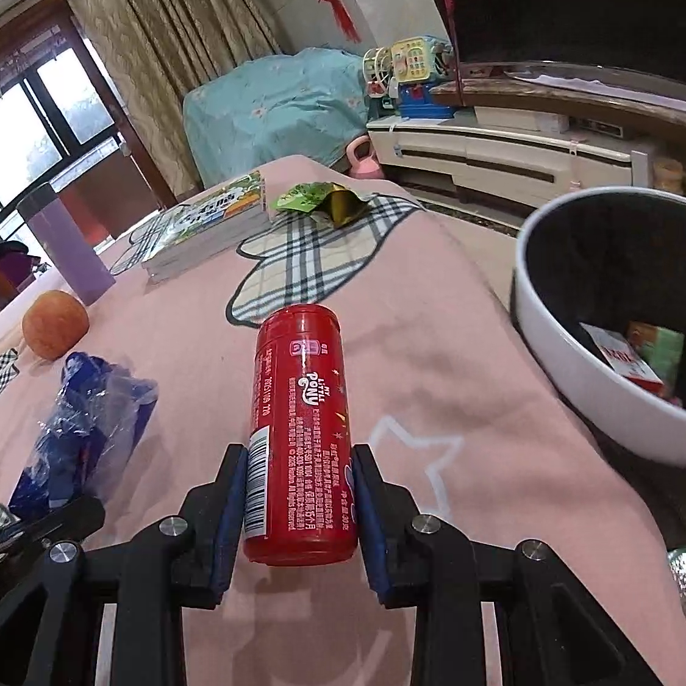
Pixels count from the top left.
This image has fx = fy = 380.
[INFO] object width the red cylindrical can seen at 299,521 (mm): 29
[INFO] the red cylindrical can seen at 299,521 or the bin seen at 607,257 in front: red cylindrical can
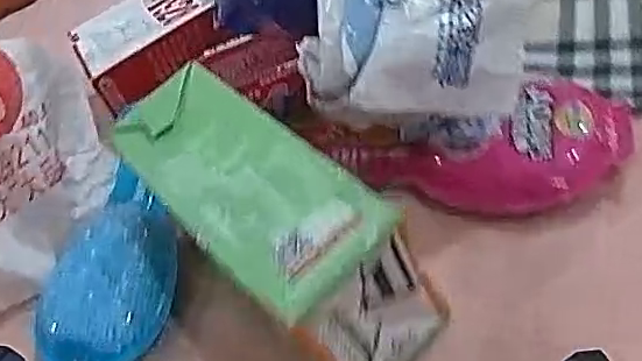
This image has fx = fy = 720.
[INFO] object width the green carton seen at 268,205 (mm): 34
